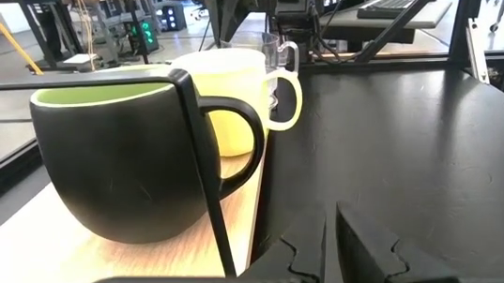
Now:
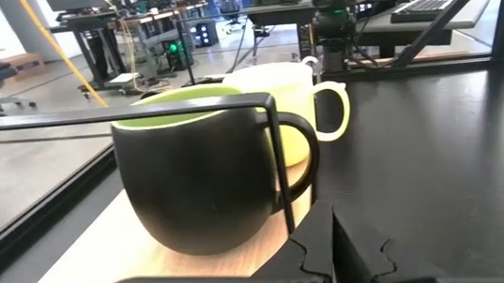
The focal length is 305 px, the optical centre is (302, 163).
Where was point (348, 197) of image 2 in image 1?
[301, 188]
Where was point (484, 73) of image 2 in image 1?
[441, 72]
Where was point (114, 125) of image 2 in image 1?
[33, 101]
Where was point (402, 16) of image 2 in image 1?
[368, 12]
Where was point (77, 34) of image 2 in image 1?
[24, 6]
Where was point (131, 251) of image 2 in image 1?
[63, 241]
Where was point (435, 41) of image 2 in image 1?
[397, 39]
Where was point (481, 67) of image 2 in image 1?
[439, 66]
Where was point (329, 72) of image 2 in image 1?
[293, 63]
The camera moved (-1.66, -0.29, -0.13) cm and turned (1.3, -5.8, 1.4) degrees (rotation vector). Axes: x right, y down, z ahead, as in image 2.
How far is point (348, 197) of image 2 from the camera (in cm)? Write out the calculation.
Match in image 1: (301, 188)
Lens distortion: small
Without the rotation = (301, 188) rotated by (-1.3, 5.8, -1.4) degrees = (333, 195)
Parallax in x = 333 - 348 = -15 px
Pixels from centre = 333 - 302 = 31 px
Depth = (focal length * move right - pixels from centre * move ahead) / parallax = (305 * (-1.66) - 31 * (-0.13)) / (-15) = (-506.3 - (-4.03)) / (-15) = -502.27 / (-15) = 33.5 cm
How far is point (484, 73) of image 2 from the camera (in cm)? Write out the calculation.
Match in image 1: (441, 72)
Lens distortion: small
Without the rotation = (441, 72) rotated by (-1.3, 5.8, -1.4) degrees = (477, 71)
Parallax in x = 477 - 484 = -7 px, too small to triangulate
Estimated depth ≈ 62.5 cm
